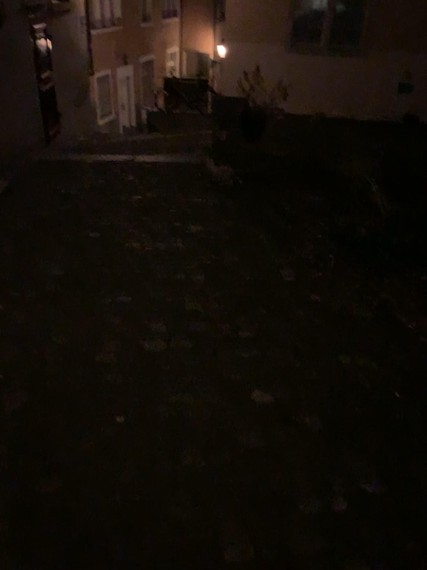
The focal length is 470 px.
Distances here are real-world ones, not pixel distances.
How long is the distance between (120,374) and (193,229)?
5.90ft

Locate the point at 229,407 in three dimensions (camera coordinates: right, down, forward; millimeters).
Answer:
(64, 502, 1842)

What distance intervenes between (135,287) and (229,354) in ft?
2.62

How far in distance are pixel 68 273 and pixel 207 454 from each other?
1579mm

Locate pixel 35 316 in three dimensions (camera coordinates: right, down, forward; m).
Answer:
(-0.88, 0.19, 2.36)

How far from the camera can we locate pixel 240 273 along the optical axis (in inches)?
116

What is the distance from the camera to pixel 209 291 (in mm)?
2703

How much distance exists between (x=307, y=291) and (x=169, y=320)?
0.88m

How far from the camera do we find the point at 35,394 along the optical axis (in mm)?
1837

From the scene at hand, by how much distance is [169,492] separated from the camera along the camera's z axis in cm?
147

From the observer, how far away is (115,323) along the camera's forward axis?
234 centimetres

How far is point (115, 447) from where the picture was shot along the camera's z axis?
1620mm

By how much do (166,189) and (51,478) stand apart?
11.2ft

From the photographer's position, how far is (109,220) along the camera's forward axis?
145 inches

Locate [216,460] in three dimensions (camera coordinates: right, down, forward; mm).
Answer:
(11, 616, 1595)

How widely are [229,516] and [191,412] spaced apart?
0.47 meters

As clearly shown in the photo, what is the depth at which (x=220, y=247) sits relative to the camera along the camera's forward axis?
130 inches

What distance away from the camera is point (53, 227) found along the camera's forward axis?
350cm
